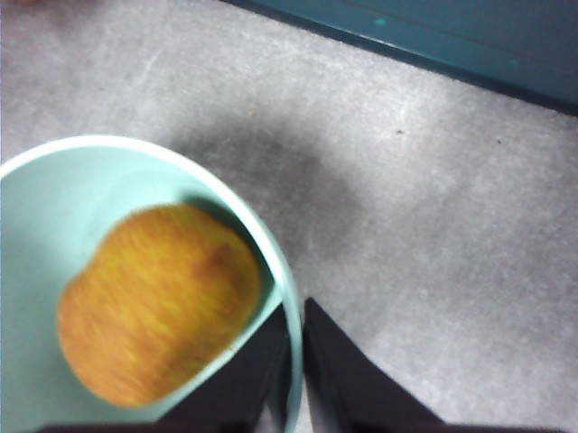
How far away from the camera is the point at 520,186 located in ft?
0.47

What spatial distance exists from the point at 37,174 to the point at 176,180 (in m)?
0.04

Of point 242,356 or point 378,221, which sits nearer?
point 242,356

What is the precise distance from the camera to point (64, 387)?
0.15m

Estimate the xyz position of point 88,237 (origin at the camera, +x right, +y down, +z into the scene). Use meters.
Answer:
(-0.076, 0.008, 0.149)

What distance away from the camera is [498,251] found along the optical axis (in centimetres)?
14.5

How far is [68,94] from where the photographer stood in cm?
18.7

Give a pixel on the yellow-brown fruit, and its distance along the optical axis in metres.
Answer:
(158, 301), 0.112 metres

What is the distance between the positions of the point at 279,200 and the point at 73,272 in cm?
8.1

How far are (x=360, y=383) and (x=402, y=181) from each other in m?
0.09

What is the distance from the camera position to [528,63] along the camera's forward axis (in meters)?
0.14

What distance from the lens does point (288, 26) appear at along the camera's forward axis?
16.5 cm

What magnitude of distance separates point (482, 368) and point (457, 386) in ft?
0.04

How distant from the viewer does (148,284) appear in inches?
4.46

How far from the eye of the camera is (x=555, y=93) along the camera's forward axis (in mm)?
138

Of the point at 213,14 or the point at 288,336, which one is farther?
the point at 213,14

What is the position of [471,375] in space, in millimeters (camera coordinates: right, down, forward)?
(62, 57, 146)

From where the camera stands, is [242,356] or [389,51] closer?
[242,356]
